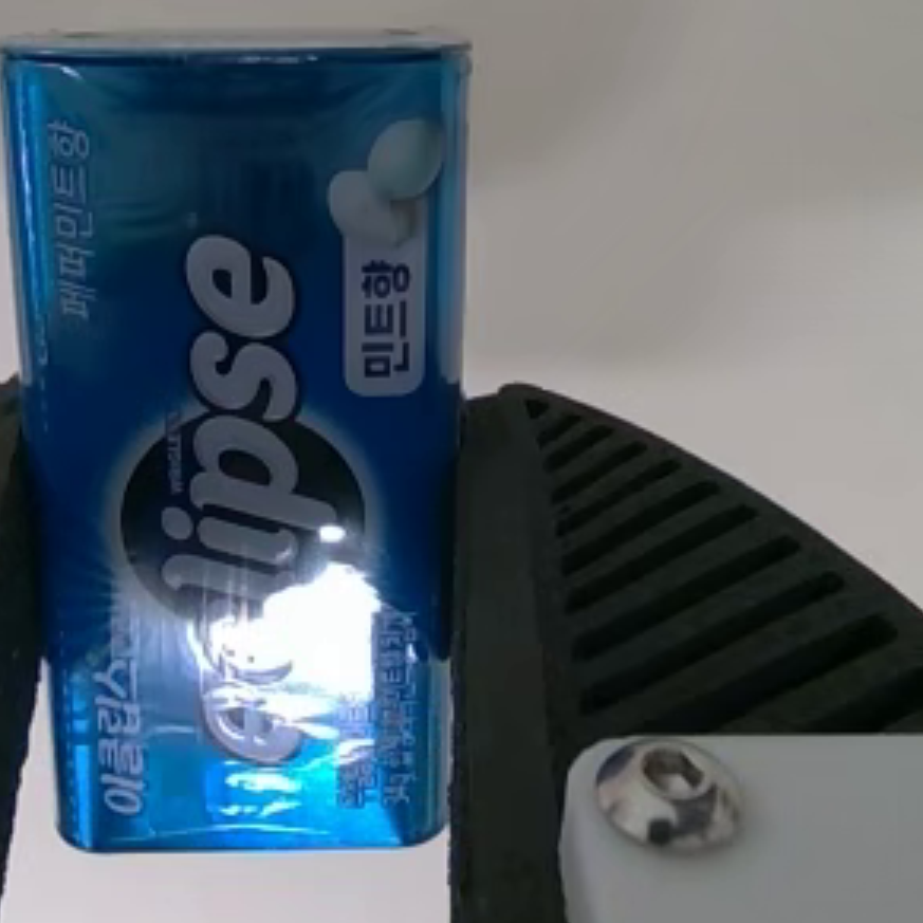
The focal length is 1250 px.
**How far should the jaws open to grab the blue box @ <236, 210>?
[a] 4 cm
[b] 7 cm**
[a]

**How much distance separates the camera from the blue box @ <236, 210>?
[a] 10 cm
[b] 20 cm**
[a]

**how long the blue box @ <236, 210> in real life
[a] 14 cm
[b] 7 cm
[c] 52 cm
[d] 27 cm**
[b]

